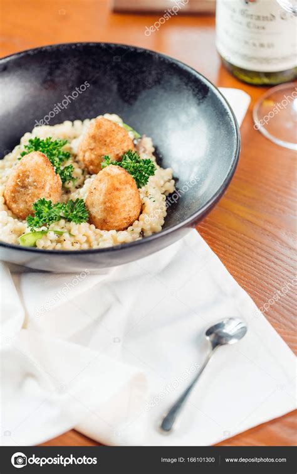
- For this image, determine the depth of the curly parsley sprig at pixel (57, 213).
- 76.4 centimetres
- From end to end, how long is the curly parsley sprig at pixel (57, 213)?
- 5.4 centimetres
- please estimate depth for the metal spoon
- 71.2 centimetres
